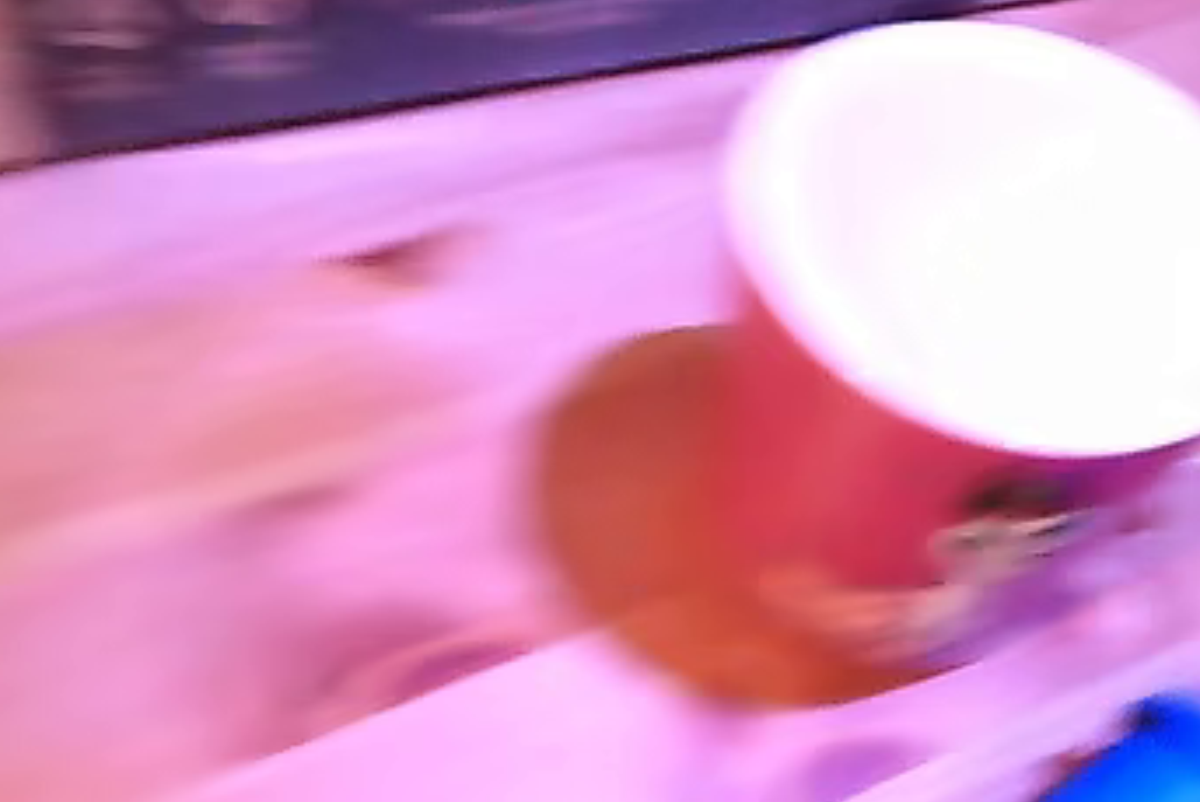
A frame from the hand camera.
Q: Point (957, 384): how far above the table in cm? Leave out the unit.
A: 8.2
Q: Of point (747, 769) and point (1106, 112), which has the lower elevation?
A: point (747, 769)
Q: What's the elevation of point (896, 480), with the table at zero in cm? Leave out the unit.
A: 6.5
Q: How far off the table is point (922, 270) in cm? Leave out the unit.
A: 7.8
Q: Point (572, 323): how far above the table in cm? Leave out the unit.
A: 0.0
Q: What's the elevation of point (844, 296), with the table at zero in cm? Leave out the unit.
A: 8.2
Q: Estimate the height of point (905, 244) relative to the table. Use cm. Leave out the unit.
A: 7.9
